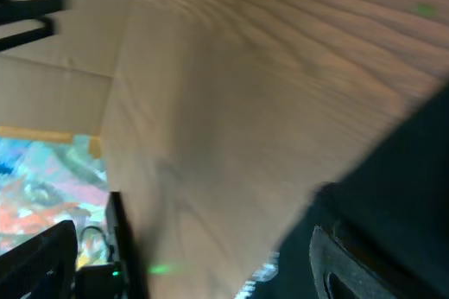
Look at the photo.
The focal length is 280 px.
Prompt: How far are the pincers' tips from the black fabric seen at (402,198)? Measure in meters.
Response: Estimated at 0.090 m.

